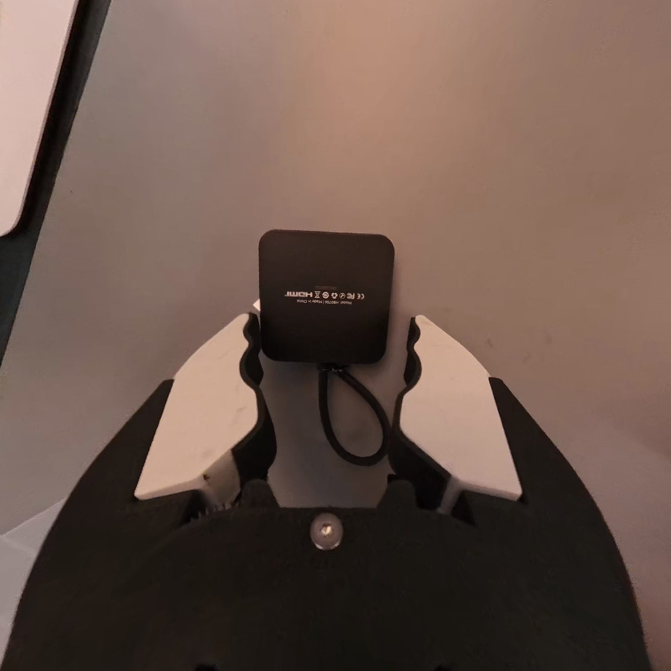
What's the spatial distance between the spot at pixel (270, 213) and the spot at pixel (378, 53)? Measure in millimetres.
approximately 82 mm

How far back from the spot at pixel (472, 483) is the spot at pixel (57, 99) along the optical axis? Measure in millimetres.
approximately 91 mm

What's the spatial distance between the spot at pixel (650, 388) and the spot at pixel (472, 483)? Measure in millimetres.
approximately 136 mm

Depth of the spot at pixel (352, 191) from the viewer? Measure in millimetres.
approximately 136 mm

